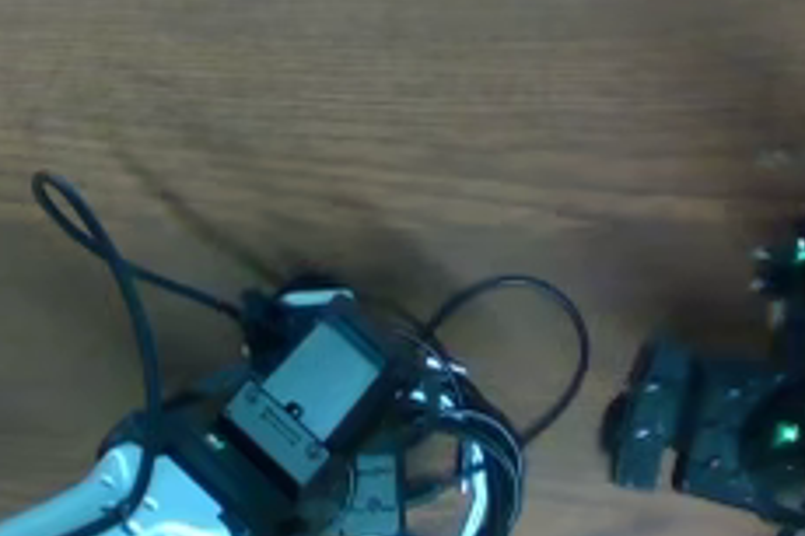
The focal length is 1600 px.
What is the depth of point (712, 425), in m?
0.706
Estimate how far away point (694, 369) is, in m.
0.726
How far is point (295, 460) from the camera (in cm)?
68.7
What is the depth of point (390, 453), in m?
0.799
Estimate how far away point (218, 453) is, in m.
0.654
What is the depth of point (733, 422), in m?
0.708
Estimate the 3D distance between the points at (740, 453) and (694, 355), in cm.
5.0
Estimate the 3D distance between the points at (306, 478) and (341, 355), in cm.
5.5
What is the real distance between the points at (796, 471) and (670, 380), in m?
0.077
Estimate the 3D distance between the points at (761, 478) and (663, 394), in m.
0.057
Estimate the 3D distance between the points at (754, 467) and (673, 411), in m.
0.044
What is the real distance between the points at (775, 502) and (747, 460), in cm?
2.2
